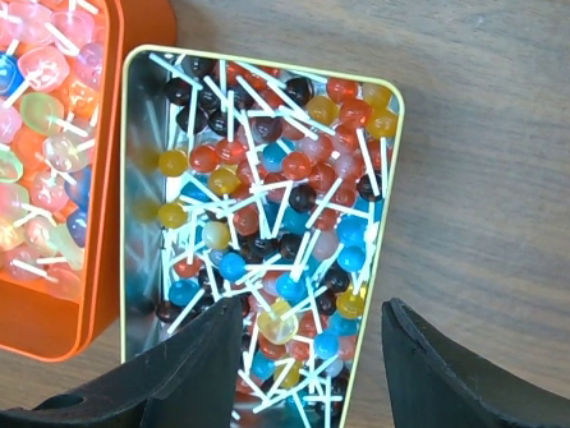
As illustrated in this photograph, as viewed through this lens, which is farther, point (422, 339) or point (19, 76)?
point (19, 76)

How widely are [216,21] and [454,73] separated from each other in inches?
4.51

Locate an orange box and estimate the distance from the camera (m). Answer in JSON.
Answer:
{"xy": [24, 322], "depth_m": 0.274}

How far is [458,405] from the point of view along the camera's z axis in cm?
7.1

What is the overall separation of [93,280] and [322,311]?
0.370 feet

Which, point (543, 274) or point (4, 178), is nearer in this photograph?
point (543, 274)

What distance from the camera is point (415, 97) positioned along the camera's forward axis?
0.237m

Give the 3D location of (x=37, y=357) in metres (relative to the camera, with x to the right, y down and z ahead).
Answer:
(-0.122, 0.071, 0.249)

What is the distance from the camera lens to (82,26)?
25.1 cm

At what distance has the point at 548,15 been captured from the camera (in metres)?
0.217

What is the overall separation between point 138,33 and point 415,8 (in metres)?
0.121

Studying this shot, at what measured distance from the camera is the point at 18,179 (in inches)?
11.24

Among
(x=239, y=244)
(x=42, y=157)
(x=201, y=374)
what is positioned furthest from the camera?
(x=42, y=157)

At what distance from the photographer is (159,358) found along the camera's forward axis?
0.097 meters

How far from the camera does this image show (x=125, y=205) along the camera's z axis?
0.760 ft

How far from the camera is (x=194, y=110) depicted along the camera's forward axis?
0.801 feet

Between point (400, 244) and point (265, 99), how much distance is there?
10.0cm

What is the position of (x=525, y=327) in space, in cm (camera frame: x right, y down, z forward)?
(12.8, 6.0, 25.6)
